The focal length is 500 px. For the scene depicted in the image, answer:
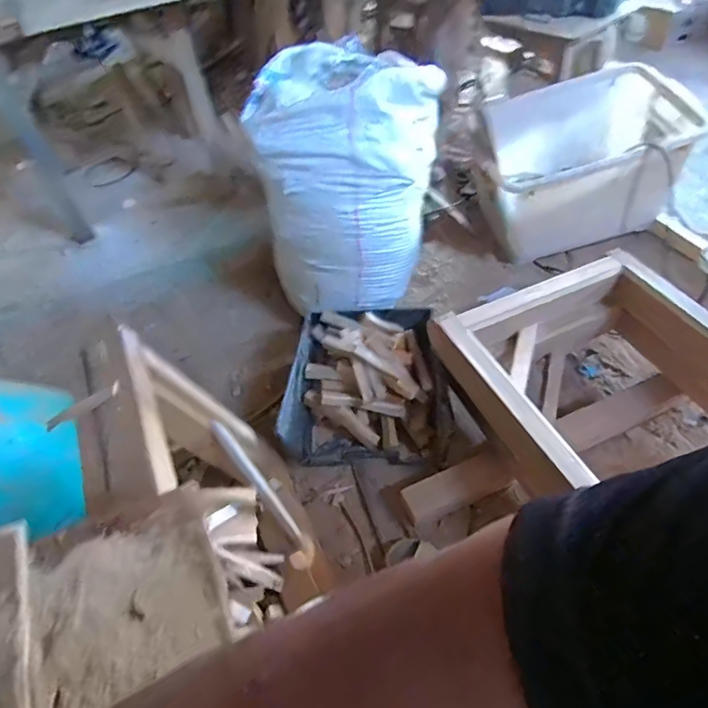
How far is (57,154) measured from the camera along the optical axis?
1.70 m

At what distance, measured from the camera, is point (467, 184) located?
2.05 metres

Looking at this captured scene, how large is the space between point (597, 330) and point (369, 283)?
2.187ft

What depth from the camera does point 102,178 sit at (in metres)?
1.99

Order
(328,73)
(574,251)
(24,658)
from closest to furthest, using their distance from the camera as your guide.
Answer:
(24,658) < (328,73) < (574,251)

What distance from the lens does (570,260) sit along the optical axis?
165.9cm

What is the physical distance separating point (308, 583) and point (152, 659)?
0.78 meters

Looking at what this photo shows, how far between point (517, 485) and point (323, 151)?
2.986 ft

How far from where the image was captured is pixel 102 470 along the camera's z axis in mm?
692

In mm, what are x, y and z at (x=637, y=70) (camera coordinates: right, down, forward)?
(923, -923, 1616)

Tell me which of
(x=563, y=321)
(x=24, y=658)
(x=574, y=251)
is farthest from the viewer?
(x=574, y=251)

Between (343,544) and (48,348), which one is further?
(48,348)

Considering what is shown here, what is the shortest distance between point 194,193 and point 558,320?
1398 mm

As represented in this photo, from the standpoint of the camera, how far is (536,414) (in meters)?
1.02

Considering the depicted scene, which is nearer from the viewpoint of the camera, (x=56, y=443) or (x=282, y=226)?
(x=56, y=443)

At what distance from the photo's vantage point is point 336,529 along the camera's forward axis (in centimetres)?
118.0

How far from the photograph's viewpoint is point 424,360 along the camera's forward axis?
4.517ft

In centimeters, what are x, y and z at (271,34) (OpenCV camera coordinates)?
(-39.9, -155.2, 241.4)

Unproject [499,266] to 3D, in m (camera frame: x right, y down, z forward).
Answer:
(0.502, -0.301, 1.709)

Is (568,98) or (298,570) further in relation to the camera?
(568,98)

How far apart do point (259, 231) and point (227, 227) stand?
0.13 m

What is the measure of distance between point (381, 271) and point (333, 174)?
32.3 cm

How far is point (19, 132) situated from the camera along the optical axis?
1.59 meters
